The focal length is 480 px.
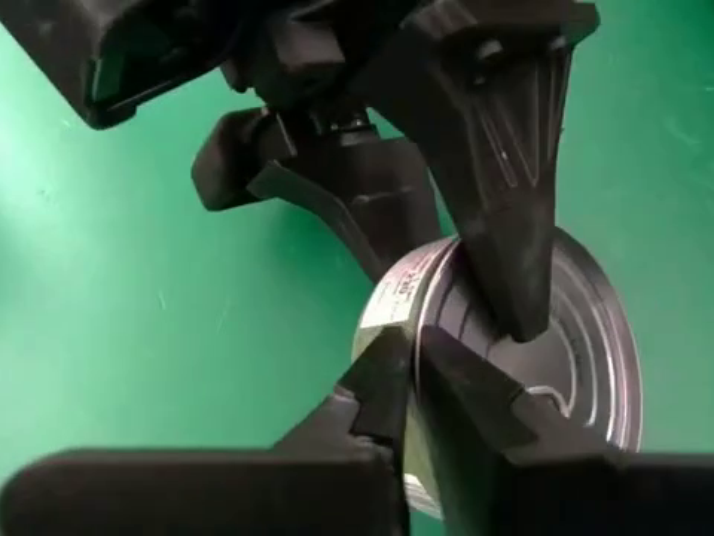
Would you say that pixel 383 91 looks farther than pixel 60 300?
No

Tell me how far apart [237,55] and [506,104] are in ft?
0.249

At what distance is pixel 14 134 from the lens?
0.976ft

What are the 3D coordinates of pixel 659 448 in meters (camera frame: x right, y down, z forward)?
(0.099, 0.059, 0.156)

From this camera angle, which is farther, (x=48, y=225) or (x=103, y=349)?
(x=48, y=225)

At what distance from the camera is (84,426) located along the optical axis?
0.690 feet

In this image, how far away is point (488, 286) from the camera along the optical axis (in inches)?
4.63

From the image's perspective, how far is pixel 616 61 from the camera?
212 mm

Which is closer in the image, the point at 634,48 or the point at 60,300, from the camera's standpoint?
the point at 634,48

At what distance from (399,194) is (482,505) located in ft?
0.337

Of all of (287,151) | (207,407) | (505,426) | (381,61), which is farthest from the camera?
(207,407)

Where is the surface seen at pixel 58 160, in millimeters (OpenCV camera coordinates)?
(-170, -62, 279)

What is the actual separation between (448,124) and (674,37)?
0.567ft

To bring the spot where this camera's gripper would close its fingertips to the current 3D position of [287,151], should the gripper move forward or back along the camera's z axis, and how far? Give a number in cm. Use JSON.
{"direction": "forward", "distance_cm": 4.0}

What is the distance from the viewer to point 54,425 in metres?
0.214

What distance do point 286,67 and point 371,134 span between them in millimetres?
43

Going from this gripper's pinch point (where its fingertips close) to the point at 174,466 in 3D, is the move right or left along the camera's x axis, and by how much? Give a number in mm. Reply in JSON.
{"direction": "left", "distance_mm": 26}

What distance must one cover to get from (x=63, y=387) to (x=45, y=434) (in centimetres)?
2.0

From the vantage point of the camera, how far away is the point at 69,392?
218 millimetres

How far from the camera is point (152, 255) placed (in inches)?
9.28

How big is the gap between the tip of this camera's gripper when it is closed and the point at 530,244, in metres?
0.038

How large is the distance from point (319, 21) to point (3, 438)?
0.223 meters

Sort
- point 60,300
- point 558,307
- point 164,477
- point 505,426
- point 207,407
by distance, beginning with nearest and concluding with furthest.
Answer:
point 164,477 < point 505,426 < point 558,307 < point 207,407 < point 60,300

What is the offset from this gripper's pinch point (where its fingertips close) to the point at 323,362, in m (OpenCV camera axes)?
(-0.026, 0.020, 0.086)

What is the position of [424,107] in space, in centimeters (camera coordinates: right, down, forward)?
(1.5, -3.6, 10.8)

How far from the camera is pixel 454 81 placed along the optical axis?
0.101m

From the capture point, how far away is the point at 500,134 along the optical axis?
10.9 cm
